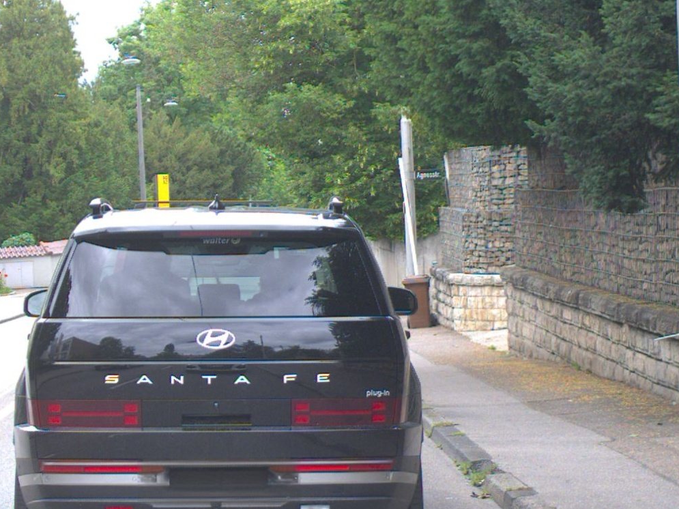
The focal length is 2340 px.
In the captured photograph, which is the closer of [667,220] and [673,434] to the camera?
[673,434]

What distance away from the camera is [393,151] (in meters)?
50.7

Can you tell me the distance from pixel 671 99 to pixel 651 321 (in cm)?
412

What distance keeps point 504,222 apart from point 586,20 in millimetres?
17587

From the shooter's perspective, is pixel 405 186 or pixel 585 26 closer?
pixel 585 26

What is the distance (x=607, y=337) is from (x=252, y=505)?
14434mm

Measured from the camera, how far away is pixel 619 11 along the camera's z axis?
1993cm

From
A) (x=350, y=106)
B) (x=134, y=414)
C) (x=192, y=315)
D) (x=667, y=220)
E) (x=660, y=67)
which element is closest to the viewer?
(x=134, y=414)

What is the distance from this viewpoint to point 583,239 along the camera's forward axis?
26.4 metres

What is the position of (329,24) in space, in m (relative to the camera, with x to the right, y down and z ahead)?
(-0.20, -4.90, 50.13)

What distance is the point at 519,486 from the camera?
14198 mm

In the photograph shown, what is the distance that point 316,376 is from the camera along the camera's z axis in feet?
32.4

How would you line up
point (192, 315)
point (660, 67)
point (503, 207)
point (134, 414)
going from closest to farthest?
point (134, 414), point (192, 315), point (660, 67), point (503, 207)

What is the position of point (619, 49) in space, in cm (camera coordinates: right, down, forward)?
(227, -165, 1912)

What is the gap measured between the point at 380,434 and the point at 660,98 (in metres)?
7.62

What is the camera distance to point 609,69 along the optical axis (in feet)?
55.3

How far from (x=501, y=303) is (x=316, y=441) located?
2733 centimetres

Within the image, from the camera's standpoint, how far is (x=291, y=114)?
166 ft

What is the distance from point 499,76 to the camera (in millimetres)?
21918

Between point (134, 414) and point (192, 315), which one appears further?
point (192, 315)

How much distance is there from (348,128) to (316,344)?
46.7 metres

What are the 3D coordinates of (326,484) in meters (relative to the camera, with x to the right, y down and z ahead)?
(-0.05, 0.96, 9.83)

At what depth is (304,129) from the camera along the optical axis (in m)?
52.8
